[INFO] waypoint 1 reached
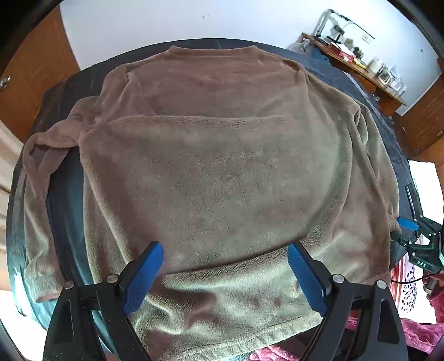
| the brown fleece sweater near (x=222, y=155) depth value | 20.8cm |
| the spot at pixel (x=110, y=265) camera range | 15.3cm |
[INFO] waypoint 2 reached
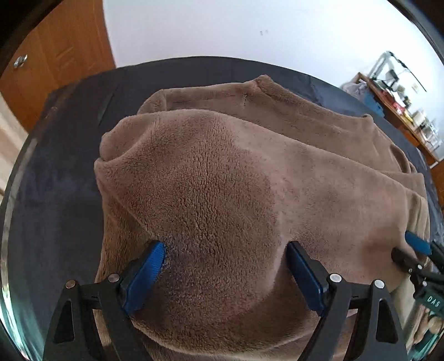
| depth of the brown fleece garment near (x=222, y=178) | 10.3cm |
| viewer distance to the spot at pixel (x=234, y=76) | 24.1cm |
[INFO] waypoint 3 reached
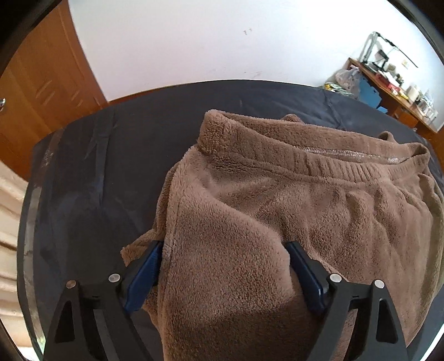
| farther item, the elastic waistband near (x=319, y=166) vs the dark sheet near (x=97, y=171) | the dark sheet |
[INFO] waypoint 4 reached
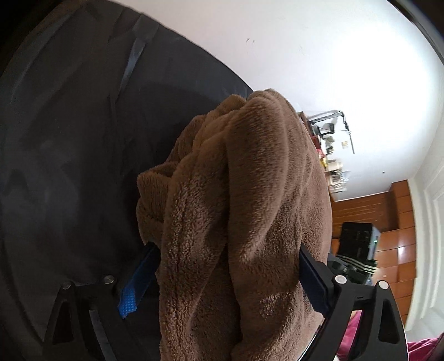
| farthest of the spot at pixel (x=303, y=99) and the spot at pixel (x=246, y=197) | the spot at pixel (x=303, y=99) |
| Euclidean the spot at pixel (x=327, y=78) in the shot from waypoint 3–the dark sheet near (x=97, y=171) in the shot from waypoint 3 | 173.0cm |
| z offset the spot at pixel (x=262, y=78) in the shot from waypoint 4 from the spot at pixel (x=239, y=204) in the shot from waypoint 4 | 111.9cm |
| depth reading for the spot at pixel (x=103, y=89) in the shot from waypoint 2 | 23.1cm |
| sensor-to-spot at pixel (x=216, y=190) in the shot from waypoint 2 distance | 10.0cm |
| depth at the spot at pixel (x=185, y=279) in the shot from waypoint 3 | 8.4cm |
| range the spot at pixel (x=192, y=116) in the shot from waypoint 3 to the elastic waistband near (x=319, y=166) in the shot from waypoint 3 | 18.0cm |
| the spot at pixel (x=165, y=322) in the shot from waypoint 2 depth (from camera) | 7.7cm |
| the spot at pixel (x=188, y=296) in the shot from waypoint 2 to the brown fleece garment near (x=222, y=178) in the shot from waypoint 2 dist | 7.6cm |
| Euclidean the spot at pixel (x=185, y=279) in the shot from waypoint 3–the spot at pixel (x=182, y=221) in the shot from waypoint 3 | 3.6cm |
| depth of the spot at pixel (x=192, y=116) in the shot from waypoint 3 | 22.6cm |
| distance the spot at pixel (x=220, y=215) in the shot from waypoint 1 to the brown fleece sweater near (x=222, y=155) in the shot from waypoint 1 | 7.5cm |
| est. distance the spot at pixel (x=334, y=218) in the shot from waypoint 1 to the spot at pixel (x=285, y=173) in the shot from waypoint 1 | 8.9cm |
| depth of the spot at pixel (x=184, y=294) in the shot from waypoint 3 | 7.8cm |
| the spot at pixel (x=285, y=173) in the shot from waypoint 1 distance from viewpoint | 20.9cm |
